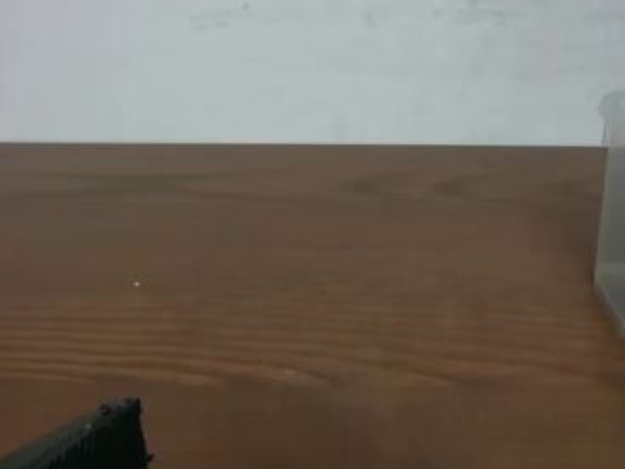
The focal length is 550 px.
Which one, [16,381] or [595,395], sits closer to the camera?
[595,395]

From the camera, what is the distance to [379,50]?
0.557 meters

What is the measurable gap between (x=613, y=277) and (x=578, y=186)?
0.632 ft

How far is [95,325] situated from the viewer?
0.390m

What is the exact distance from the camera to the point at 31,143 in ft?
2.193

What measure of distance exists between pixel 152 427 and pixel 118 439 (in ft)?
0.778

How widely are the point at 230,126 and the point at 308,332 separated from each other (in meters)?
0.332

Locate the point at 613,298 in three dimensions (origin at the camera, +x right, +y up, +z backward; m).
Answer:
(0.204, -0.044, -0.348)

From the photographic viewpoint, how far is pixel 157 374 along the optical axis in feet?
1.136

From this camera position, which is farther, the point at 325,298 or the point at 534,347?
the point at 325,298

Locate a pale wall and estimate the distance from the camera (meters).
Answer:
[359,22], 0.546 meters

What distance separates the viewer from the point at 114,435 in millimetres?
92

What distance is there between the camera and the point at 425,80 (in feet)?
1.857

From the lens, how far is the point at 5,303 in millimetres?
418

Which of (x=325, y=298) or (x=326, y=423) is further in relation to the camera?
(x=325, y=298)

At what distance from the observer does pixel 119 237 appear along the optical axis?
48.4 centimetres

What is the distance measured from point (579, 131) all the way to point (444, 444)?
42.7 cm

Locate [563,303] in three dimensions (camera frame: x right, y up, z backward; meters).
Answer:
(0.176, -0.049, -0.368)
